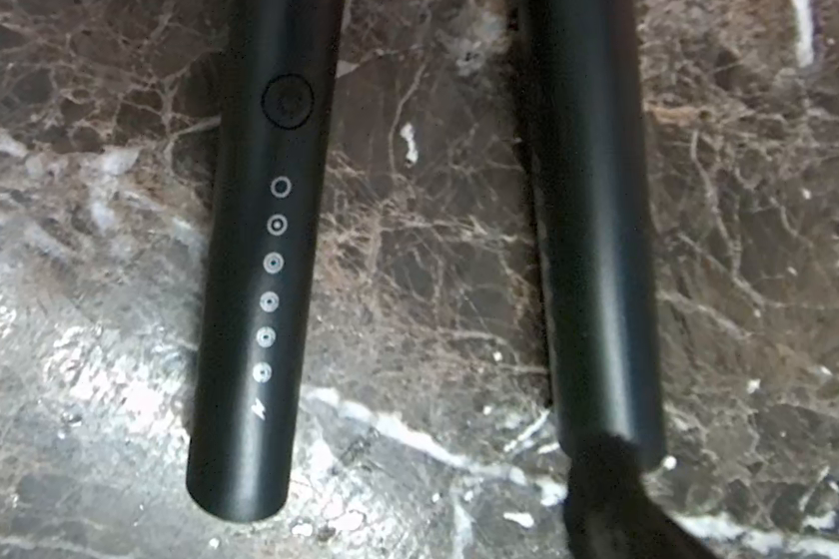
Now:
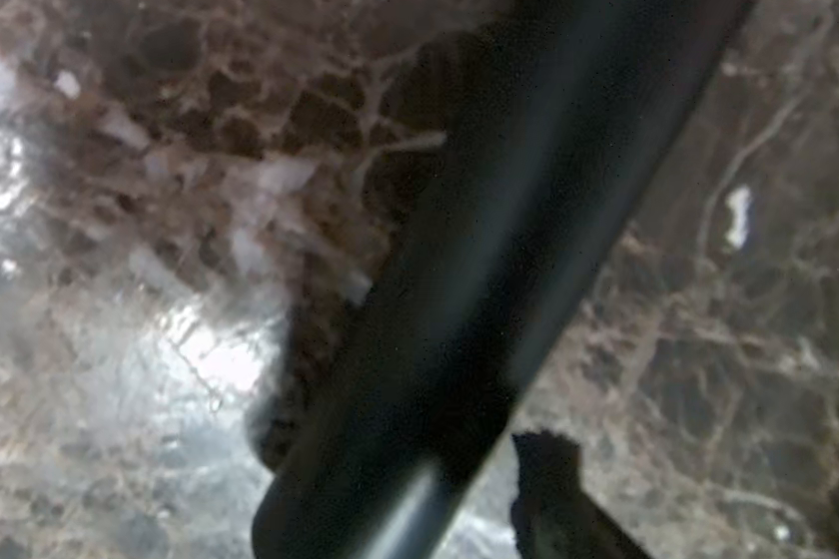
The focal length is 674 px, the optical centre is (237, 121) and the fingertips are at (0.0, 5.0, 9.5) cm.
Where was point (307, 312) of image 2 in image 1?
[150, 252]
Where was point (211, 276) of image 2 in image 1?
[81, 237]
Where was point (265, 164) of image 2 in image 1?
[105, 155]
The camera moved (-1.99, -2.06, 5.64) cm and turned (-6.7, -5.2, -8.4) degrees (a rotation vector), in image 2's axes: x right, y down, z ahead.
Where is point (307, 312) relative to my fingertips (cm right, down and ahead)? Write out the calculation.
In image 1: (150, 252)
Lens distortion: small
With the camera's turn undone = (150, 252) rotated by (6.7, 5.2, 8.4) degrees = (200, 162)
Parallax in y = 162 - 312 = -150 px
Pixels from centre = 162 - 121 = 41 px
Depth = (focal length * move down - pixels from centre * move ahead) / parallax = (674 * (-2.06) - 41 * 5.64) / (-150) = (-1388.44 - 231.24) / (-150) = -1619.68 / (-150) = 10.8 cm
Right of the camera ≈ 1.1 cm
Down from the camera ≈ 2.9 cm
From the fingertips = (right, down, depth) - fingertips = (1.1, 2.9, 10.8) - (0.0, 5.0, 9.5) = (1.1, -2.1, 1.3) cm
Would the fingertips close on that exact spot? no
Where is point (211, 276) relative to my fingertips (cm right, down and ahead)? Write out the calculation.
In image 1: (81, 237)
Lens distortion: small
With the camera's turn undone = (81, 237) rotated by (6.7, 5.2, 8.4) degrees = (136, 137)
Parallax in y = 137 - 276 = -139 px
Pixels from centre = 137 - 121 = 16 px
Depth = (focal length * move down - pixels from centre * move ahead) / parallax = (674 * (-2.06) - 16 * 5.64) / (-139) = (-1388.44 - 90.24) / (-139) = -1478.68 / (-139) = 10.6 cm
Right of the camera = (x - centre x) * depth / focal length = (211 - 237) * 10.6 / 674 = -0.4 cm
Down from the camera = (y - centre y) * depth / focal length = (276 - 121) * 10.6 / 674 = 2.4 cm
From the fingertips = (right, down, depth) - fingertips = (-0.4, 2.4, 10.6) - (0.0, 5.0, 9.5) = (-0.4, -2.6, 1.1) cm
Would the fingertips close on that exact spot? no
